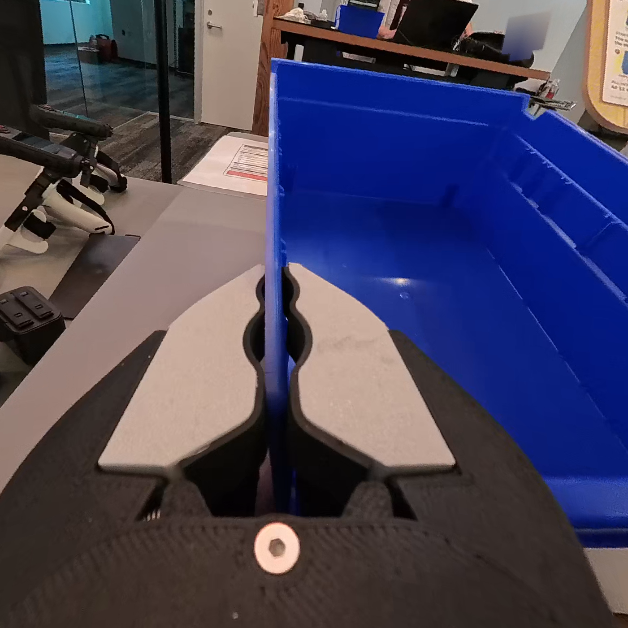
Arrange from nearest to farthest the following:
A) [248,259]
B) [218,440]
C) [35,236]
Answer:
1. [218,440]
2. [248,259]
3. [35,236]

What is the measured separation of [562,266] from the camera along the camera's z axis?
0.25 metres

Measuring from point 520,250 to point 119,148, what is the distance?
332.3 cm

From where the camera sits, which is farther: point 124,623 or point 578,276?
point 578,276

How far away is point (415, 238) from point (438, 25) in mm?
1946

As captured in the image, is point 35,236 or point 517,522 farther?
point 35,236

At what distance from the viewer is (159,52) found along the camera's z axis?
1.45 meters

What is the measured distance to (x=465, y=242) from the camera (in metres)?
0.32

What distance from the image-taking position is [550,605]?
5.2 centimetres

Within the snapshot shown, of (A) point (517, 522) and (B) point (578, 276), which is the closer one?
(A) point (517, 522)

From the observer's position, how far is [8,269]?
45.7 centimetres

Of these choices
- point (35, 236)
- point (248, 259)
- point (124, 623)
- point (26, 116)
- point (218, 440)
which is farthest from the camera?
point (26, 116)

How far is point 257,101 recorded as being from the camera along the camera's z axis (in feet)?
8.31

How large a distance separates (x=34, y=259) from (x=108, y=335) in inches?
14.59

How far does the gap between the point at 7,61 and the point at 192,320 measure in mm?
1025

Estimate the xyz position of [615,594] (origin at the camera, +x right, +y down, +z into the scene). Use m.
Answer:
(0.139, 0.130, 0.192)

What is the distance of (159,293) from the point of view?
28.5cm

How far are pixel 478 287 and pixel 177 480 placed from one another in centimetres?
26.9

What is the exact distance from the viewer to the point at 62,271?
47.7 centimetres

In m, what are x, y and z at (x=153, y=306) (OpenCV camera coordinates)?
(-0.128, -0.007, 0.273)

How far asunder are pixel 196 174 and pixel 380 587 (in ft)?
1.79

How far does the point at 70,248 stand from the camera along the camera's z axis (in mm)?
520

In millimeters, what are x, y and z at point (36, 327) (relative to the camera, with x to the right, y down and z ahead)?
(-279, 12, 335)
